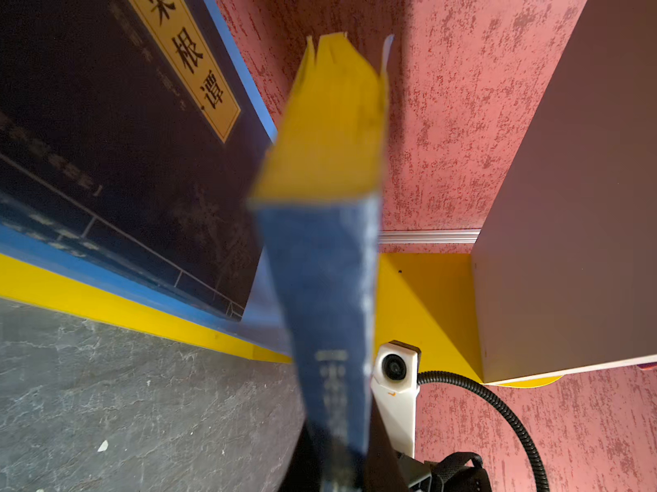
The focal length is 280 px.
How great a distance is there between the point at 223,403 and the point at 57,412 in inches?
9.53

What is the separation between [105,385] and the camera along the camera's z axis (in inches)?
10.92

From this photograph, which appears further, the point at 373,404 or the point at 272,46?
the point at 272,46

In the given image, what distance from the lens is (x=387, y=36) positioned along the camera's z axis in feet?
1.281

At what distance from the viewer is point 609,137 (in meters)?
0.151

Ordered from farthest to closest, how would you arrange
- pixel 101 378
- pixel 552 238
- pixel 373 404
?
1. pixel 101 378
2. pixel 552 238
3. pixel 373 404

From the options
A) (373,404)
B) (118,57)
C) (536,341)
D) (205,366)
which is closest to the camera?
(373,404)

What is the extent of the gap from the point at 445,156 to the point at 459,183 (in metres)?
0.111

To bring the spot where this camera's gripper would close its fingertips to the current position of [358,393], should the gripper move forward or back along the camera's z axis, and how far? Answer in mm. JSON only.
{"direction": "back", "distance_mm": 38}

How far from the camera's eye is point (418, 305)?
47.2cm

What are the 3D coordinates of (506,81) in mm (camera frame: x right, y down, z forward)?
(284, -245, 425)

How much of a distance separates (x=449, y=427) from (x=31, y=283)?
2.923ft

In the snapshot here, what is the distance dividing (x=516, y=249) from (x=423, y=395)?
65.9 centimetres

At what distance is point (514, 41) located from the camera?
0.373 m

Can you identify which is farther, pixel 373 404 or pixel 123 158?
pixel 123 158

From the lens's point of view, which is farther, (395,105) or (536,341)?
(395,105)

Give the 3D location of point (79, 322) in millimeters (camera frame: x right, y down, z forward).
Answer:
(-220, 63, 256)

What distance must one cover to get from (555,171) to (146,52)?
270 millimetres

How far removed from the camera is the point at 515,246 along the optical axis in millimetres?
284

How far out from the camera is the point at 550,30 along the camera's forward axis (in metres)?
0.357

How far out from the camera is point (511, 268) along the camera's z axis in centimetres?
29.4

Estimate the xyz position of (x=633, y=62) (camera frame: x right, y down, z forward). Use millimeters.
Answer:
(159, -89, 136)

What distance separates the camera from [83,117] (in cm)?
10.5

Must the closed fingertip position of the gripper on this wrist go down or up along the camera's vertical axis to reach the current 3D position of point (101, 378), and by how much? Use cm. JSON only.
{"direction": "down", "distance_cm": 6.7}

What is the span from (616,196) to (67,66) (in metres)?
0.255

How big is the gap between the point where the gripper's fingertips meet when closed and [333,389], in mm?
44

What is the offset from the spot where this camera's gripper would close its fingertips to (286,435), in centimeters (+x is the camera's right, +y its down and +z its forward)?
(-10.2, 37.5, 57.8)
